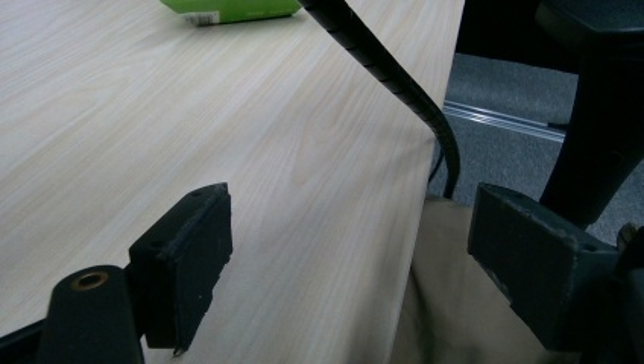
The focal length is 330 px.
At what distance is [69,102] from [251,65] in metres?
0.132

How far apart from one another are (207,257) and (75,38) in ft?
1.033

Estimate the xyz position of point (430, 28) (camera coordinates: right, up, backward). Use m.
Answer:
(0.105, 0.150, -0.319)

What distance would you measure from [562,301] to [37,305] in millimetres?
186

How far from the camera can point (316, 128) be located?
8.57 inches

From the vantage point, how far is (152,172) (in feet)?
0.620

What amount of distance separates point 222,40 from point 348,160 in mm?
181

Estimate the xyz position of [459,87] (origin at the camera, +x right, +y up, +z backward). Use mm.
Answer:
(482, 335, -1154)

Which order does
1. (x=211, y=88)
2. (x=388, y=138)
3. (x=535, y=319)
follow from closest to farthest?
(x=535, y=319), (x=388, y=138), (x=211, y=88)

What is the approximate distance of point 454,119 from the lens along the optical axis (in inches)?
40.83

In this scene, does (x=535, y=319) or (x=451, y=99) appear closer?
(x=535, y=319)

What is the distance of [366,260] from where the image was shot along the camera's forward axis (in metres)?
0.156

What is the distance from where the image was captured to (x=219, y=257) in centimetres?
9.3

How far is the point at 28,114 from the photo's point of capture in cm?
22.0

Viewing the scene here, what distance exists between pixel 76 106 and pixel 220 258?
0.207m

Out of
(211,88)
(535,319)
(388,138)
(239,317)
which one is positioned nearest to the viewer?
(535,319)

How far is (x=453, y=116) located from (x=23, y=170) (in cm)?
106.1

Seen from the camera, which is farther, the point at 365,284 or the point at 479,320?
the point at 479,320

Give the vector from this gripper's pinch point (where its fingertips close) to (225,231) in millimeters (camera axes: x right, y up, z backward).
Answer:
(-39, -7, 15)

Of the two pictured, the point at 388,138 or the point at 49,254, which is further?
the point at 388,138

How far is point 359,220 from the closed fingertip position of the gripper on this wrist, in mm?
59

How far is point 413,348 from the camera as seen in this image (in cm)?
21.0

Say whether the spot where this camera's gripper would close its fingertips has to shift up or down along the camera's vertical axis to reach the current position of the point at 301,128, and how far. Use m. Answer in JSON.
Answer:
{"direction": "up", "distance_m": 0.043}

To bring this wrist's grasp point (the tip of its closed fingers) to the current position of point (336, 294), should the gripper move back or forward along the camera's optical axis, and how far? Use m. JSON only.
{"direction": "forward", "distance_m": 0.031}

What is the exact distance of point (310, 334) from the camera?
13.3 centimetres

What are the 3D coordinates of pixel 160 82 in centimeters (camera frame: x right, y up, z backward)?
(-12.2, 7.5, -24.8)

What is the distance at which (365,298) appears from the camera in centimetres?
14.4
